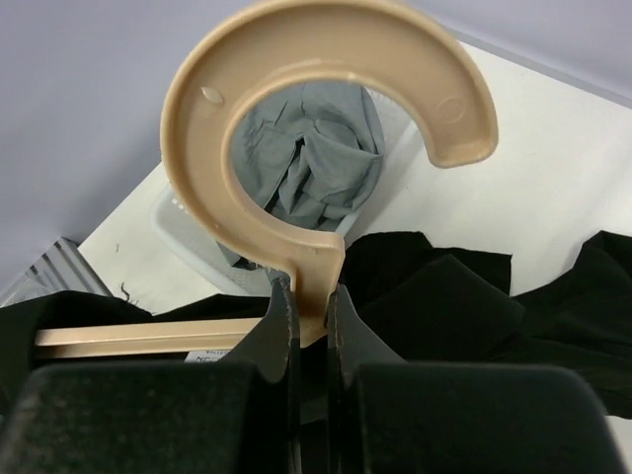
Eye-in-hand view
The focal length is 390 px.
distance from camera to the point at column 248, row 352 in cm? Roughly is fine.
~8 cm.

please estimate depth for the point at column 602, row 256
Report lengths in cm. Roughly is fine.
~46 cm.

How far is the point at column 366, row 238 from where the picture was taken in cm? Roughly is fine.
~55 cm.

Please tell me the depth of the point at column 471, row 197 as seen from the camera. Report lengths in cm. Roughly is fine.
~55 cm.

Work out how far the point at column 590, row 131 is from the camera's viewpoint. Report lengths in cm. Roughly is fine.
~54 cm.

